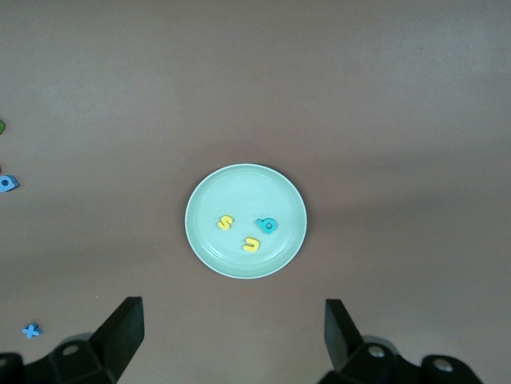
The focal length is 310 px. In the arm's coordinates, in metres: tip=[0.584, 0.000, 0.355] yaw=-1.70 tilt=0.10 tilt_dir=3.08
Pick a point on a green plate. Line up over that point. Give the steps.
Green plate: at (207, 192)
Where the gripper would land: (247, 183)
Error right in the image ≈ -0.065 m
Error up in the image ≈ -0.013 m
Image right, in the arm's axes = (cos(yaw), sin(yaw)) = (cos(-1.70), sin(-1.70)) = (-0.129, -0.992)
Image up, in the arm's axes = (-sin(yaw), cos(yaw)) = (0.992, -0.129)
Move = error right * image right + error up * image up = -0.065 * (-0.129, -0.992) + (-0.013) * (0.992, -0.129) = (-0.005, 0.066) m
Target = tip + move = (0.584, 0.000) + (-0.005, 0.066) = (0.579, 0.066) m
Length of the move = sqrt((-0.005)^2 + 0.066^2) = 0.066 m
Lined up already (within 0.02 m)? 0.066 >= 0.02, so no
